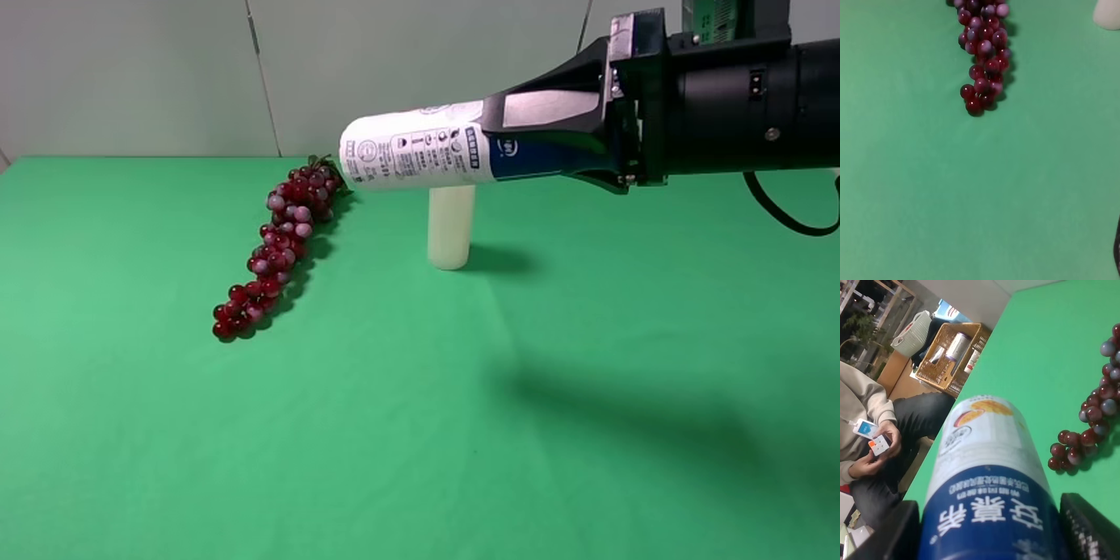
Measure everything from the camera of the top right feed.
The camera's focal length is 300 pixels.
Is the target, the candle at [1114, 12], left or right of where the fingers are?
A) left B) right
B
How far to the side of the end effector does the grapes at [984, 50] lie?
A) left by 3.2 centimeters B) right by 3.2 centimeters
B
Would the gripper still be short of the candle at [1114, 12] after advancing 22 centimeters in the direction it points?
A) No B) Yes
B
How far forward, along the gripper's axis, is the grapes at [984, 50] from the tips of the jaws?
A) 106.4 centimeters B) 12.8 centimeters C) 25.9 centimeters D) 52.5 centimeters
C
